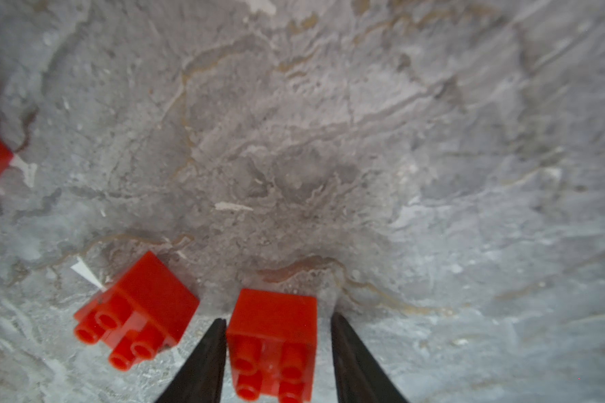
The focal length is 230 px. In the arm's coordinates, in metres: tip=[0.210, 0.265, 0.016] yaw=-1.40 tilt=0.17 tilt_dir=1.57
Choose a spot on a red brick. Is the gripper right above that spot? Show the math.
Red brick: at (271, 339)
Where the gripper would land: (283, 331)
Gap right in the picture ≈ -0.002 m
Gap up in the picture ≈ 0.013 m, ignoring height (the point only appears below the landing spot because of the viewpoint)
Picture right, in the arm's axes = (cos(yaw), sin(yaw)) = (cos(-1.40), sin(-1.40)) = (0.170, -0.985)
Picture up, in the arm's axes = (-sin(yaw), cos(yaw)) = (0.985, 0.170)
Move = gap right × picture right + gap up × picture up = -0.002 × (0.170, -0.985) + 0.013 × (0.985, 0.170) = (0.012, 0.004) m
New position = tip + move = (0.210, 0.265) + (0.012, 0.004) = (0.222, 0.269) m
Length of the move = √(0.012² + 0.004²) = 0.013 m
Lined up (within 0.02 m)? 0.013 < 0.02, so yes
